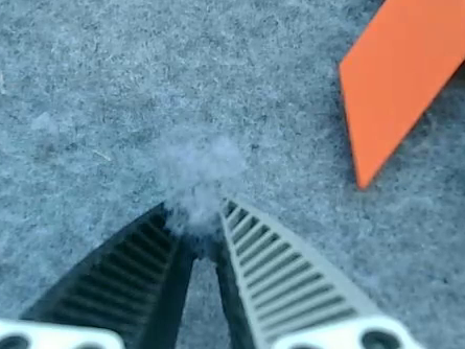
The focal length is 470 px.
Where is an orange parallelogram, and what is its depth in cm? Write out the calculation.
Location: (418, 39)
Opposite edges: (369, 24), (446, 81)
Size in the image = sqrt((446 - 369)**2 + (81 - 24)**2) = 96 px
Real size ~ 2.3 cm
Distance from the camera = focal length * real size / size in the image = 470 * 2.3 / 96 = 11.3 cm
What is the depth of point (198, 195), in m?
0.124
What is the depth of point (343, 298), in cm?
8.2
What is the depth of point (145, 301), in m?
0.088
